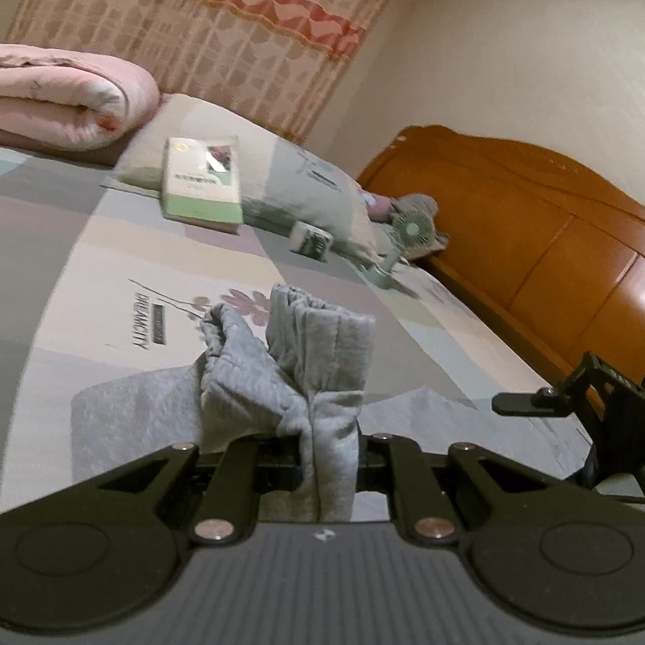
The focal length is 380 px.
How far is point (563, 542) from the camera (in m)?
0.049
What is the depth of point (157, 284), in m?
0.442
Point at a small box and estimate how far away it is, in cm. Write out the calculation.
Pixel: (311, 241)
Edges: (290, 234), (330, 248)
Span in the image = sqrt((330 - 290)**2 + (248 - 234)**2) = 42 px
Physical span ~ 9.3 cm
Depth = focal length * physical span / span in the image = 380 * 9.3 / 42 = 84.1 cm
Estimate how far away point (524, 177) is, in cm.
114.5
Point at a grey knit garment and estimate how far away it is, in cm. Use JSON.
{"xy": [309, 374], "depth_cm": 10.7}
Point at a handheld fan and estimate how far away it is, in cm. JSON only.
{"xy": [409, 233], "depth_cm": 85.4}
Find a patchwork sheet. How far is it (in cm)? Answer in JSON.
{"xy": [78, 274], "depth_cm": 37.0}
